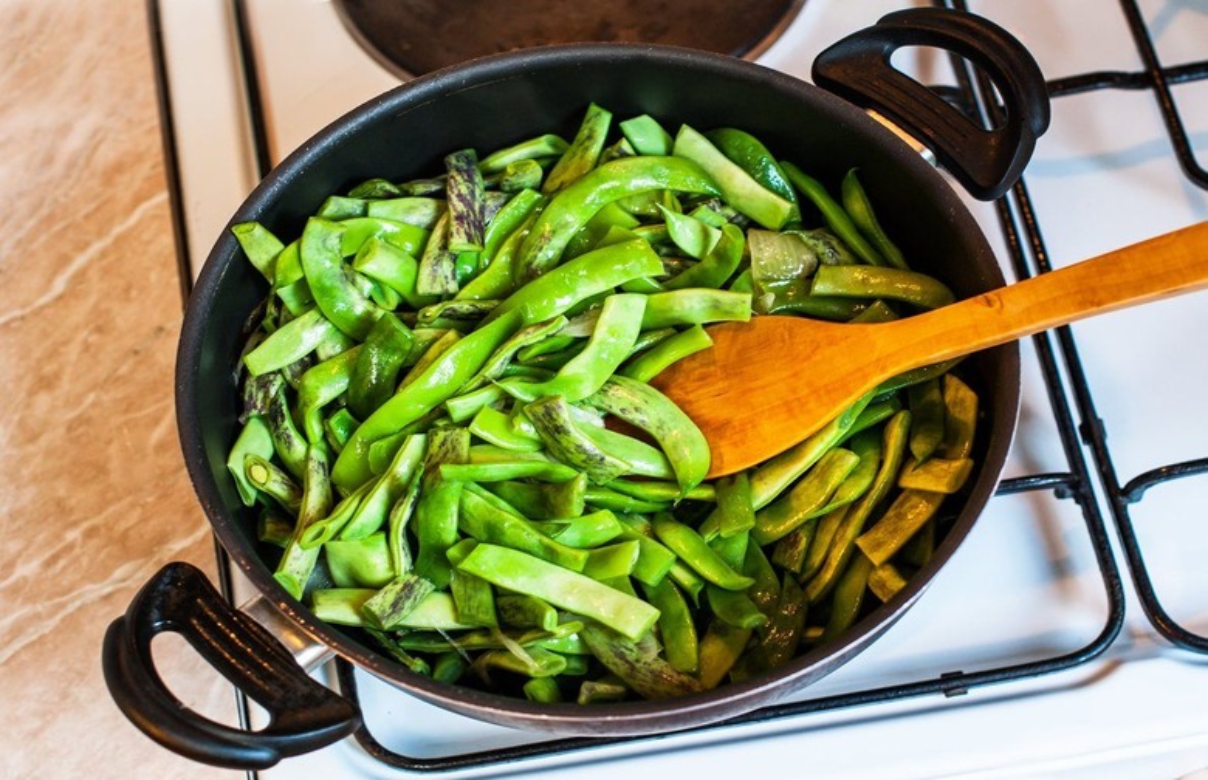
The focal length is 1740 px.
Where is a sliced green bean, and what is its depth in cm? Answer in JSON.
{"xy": [561, 588], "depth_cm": 57.4}
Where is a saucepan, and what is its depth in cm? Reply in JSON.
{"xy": [490, 126], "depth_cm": 66.1}
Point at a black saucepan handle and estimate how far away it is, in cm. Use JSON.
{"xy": [233, 660], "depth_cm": 53.2}
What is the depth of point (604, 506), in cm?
60.4
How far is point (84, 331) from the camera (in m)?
0.700
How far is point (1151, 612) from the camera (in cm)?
59.6
